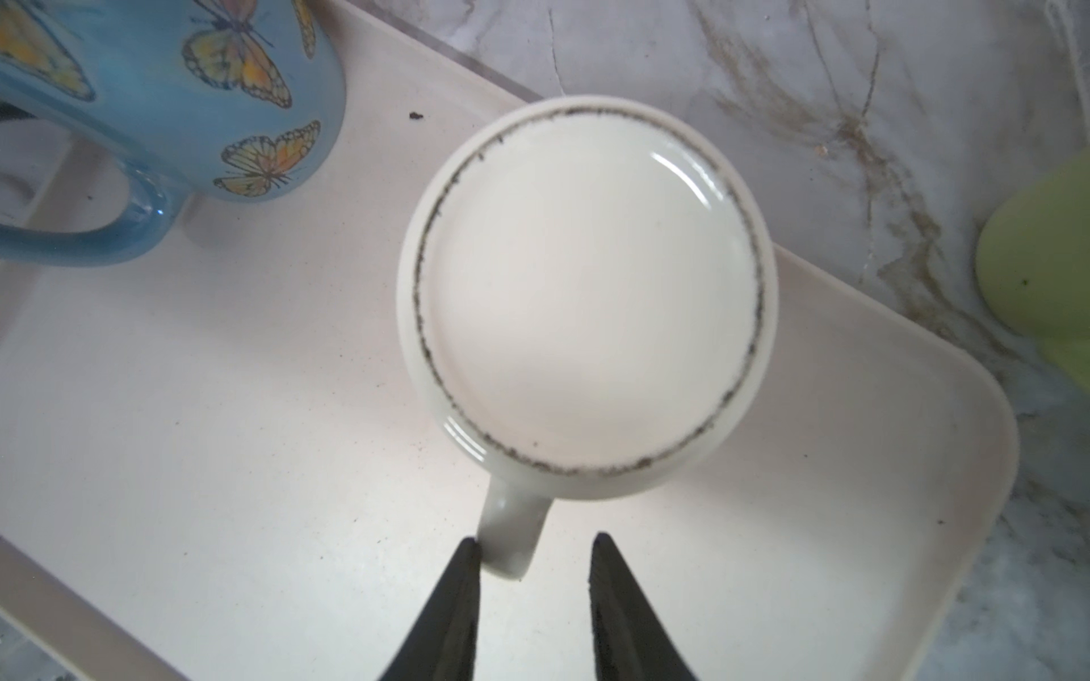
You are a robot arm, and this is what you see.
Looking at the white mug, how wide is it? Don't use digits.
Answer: Seventy-five millimetres
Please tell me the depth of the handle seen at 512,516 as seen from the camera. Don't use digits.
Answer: Ninety millimetres
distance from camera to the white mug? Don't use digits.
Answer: Seventy-six millimetres
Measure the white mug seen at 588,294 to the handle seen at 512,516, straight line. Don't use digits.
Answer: Fifty-two millimetres
